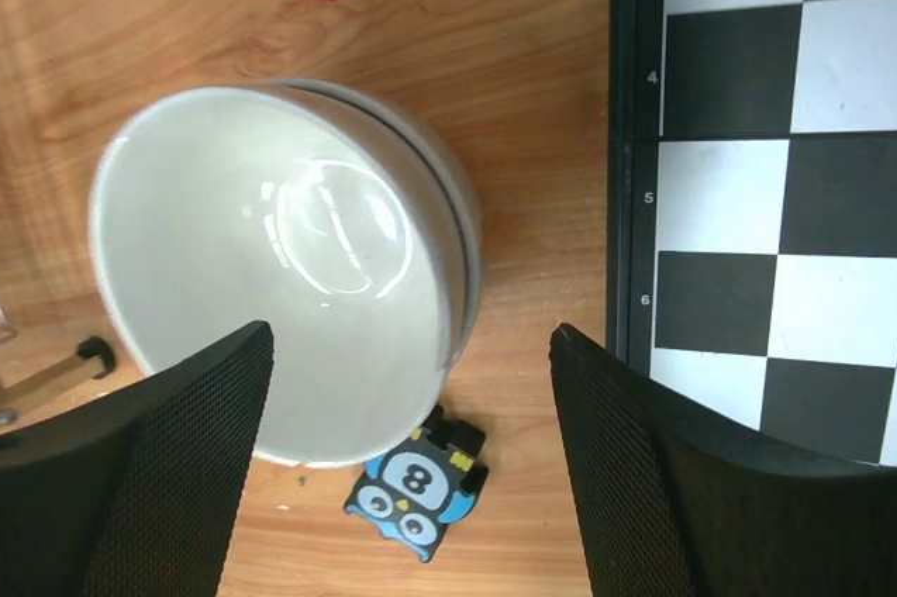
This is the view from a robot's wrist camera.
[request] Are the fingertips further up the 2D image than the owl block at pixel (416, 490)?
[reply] Yes.
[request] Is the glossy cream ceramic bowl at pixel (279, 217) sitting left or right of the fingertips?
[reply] Left.
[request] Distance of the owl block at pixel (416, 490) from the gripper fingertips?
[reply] 15 cm.
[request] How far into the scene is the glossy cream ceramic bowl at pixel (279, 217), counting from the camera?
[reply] 22 cm.
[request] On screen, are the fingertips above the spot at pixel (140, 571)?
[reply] Yes.
